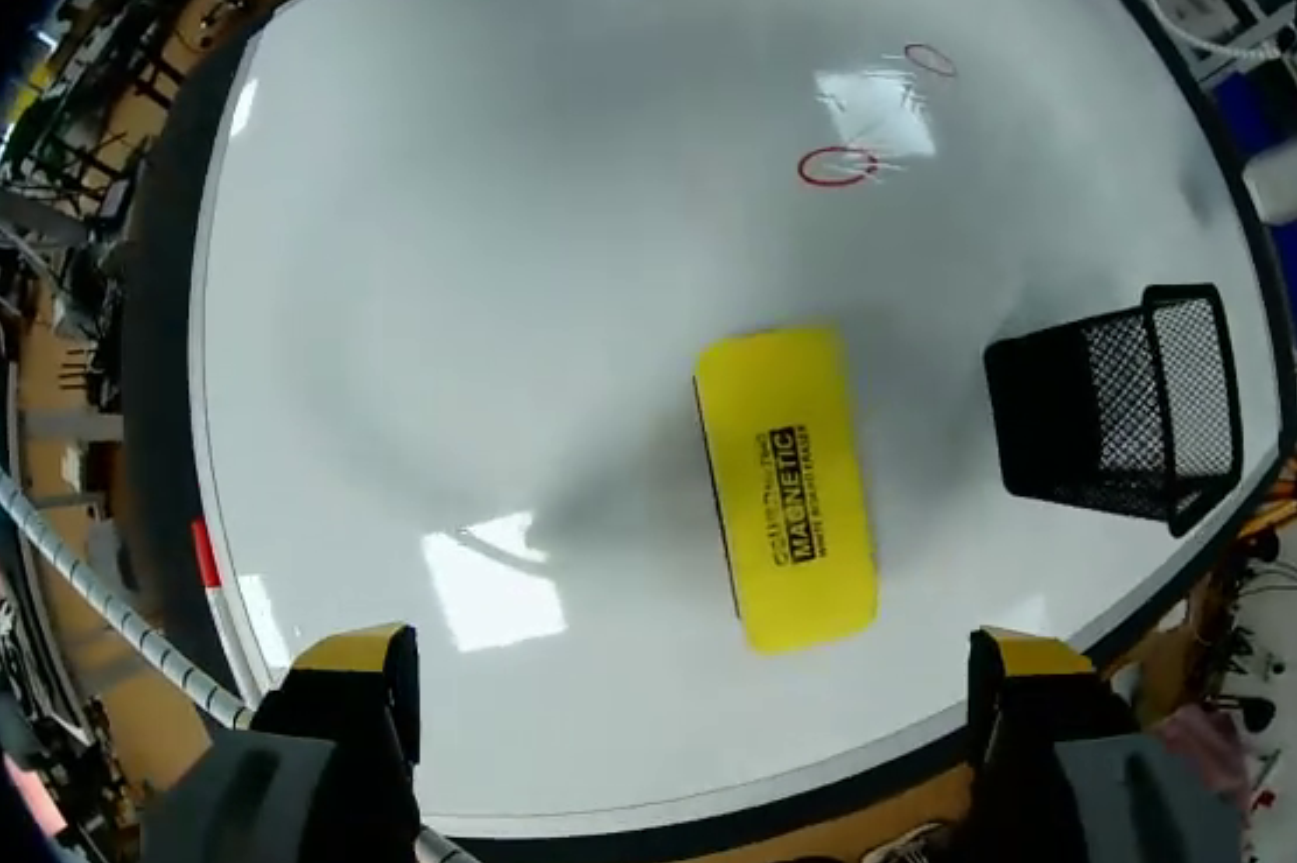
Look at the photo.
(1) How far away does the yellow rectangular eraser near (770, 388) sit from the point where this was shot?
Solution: 161 millimeters.
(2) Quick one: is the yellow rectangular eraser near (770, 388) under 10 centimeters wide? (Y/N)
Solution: Y.
